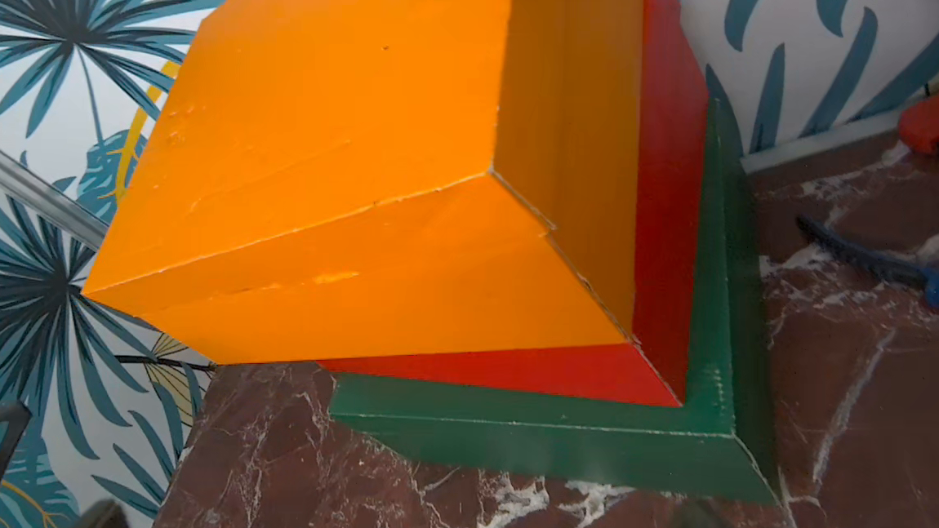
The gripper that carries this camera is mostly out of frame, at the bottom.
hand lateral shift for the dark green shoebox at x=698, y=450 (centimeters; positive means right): 17.9
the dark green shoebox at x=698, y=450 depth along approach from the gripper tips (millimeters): 173
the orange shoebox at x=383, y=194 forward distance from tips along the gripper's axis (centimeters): 12.0
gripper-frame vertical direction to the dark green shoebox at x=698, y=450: down
